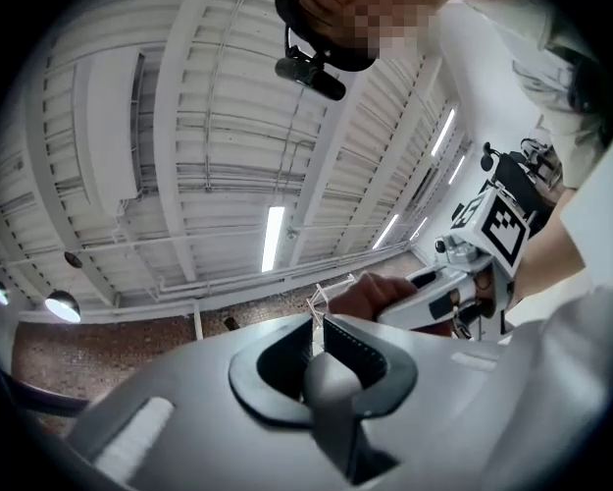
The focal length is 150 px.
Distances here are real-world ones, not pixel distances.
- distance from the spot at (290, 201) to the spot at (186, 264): 1.87 meters
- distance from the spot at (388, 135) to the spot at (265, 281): 3.79 meters
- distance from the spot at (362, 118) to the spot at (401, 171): 1.99 meters
